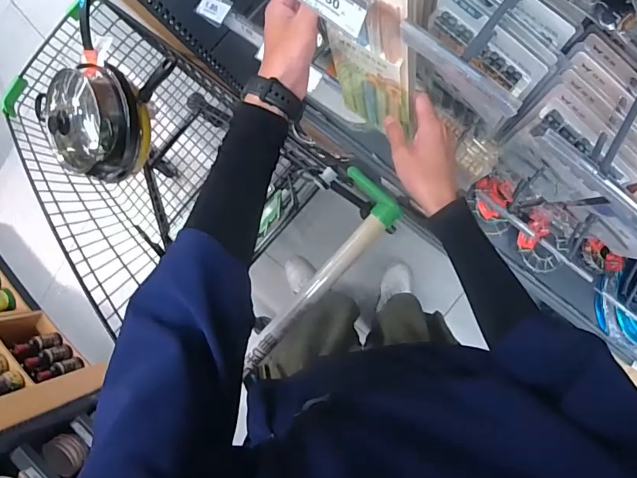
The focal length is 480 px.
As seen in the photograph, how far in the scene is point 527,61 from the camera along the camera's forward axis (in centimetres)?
35.1

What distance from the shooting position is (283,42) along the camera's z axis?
41.8 centimetres

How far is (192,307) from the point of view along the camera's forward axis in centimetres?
39.6

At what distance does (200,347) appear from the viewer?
1.269ft

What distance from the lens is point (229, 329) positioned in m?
0.417

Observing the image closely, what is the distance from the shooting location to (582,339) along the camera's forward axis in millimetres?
398

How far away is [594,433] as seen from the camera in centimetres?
30.9
